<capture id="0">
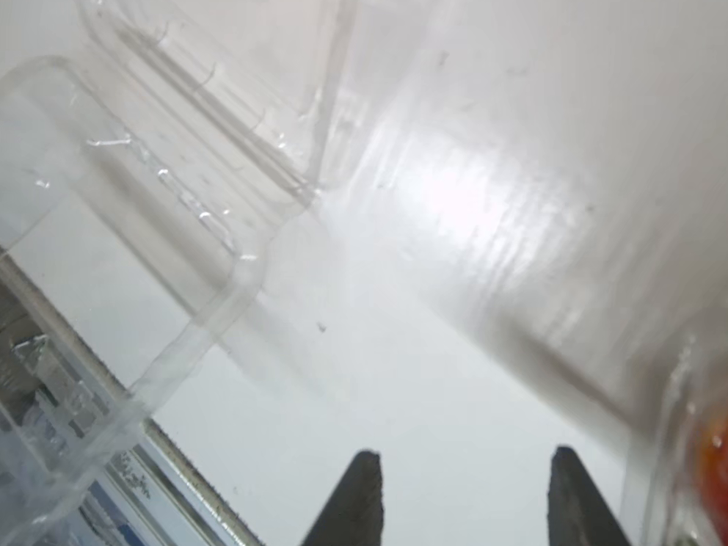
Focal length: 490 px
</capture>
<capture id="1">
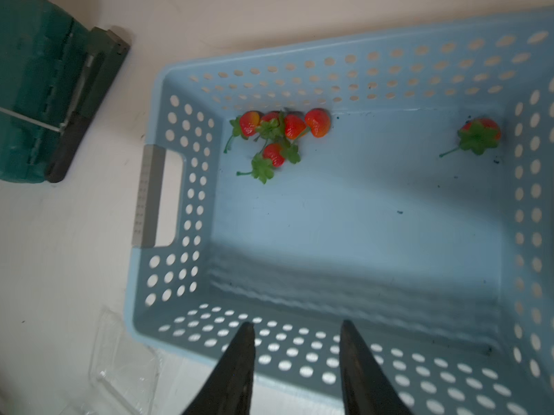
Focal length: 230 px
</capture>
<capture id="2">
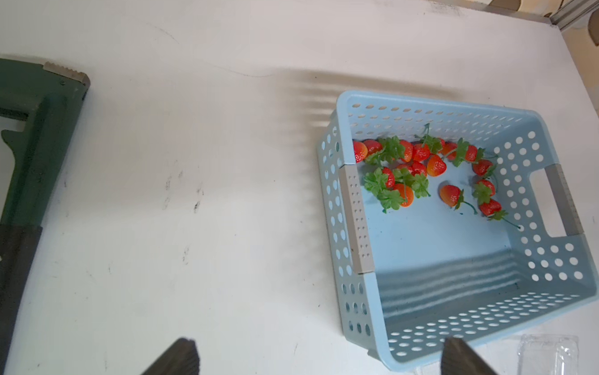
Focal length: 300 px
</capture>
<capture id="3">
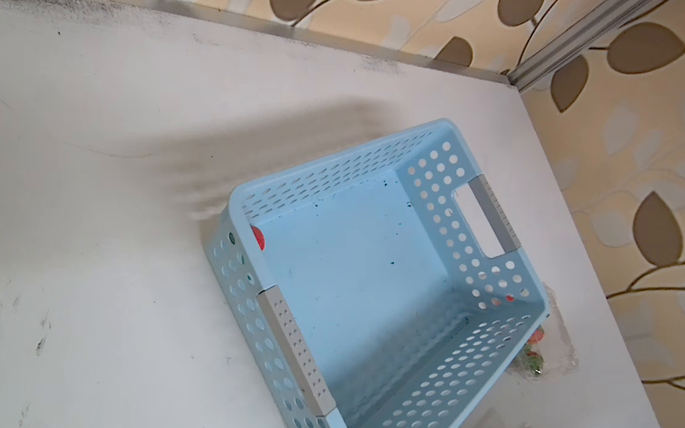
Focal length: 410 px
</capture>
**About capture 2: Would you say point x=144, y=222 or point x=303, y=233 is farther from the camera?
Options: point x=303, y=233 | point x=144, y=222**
point x=303, y=233

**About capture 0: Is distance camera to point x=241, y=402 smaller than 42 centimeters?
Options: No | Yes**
Yes

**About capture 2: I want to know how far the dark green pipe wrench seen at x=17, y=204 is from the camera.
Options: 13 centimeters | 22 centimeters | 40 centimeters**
22 centimeters

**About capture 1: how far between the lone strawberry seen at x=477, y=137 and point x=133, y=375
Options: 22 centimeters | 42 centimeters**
42 centimeters

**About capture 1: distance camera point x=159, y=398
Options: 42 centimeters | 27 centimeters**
27 centimeters

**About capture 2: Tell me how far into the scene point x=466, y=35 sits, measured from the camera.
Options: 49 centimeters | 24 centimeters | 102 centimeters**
49 centimeters

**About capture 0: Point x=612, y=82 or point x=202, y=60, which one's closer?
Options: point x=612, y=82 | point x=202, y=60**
point x=612, y=82

